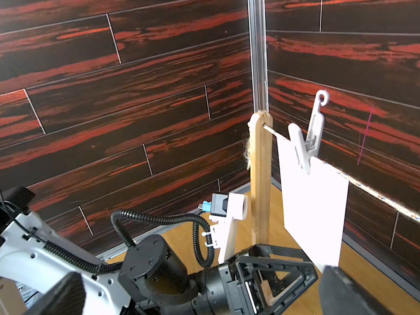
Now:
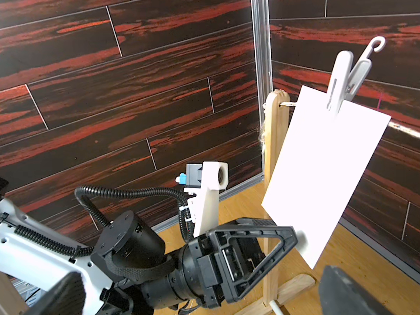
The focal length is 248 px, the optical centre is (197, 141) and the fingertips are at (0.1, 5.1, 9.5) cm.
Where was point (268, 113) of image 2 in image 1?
[252, 131]
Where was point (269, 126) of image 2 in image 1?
[254, 145]
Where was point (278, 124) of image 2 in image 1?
[262, 143]
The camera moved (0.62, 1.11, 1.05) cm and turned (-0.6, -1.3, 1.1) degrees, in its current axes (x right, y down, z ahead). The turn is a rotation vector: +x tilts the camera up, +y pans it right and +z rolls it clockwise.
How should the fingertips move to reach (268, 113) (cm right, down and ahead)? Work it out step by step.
Match in image 1: (252, 131)
Lens distortion: small, but non-square pixels can throw off triangulation
Depth ≈ 32.9 cm
Right of the camera ≈ 9.4 cm
Down from the camera ≈ -3.5 cm
From the fingertips = (right, down, depth) − fingertips = (9.4, -3.5, 32.9) − (0.1, 5.1, 9.5) = (9.3, -8.6, 23.4) cm
If I closed now, would that point be between the fingertips? no
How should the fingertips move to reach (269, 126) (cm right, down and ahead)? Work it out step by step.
Match in image 1: (254, 145)
Lens distortion: small, but non-square pixels can throw off triangulation
Depth ≈ 33.1 cm
Right of the camera = (x − centre x) × depth ÷ focal length = (269 − 197) × 33.1 ÷ 248 = 9.6 cm
Down from the camera = (y − centre y) × depth ÷ focal length = (126 − 141) × 33.1 ÷ 248 = -2.0 cm
From the fingertips = (right, down, depth) − fingertips = (9.6, -2.0, 33.1) − (0.1, 5.1, 9.5) = (9.5, -7.1, 23.6) cm
If I closed now, would that point be between the fingertips? no
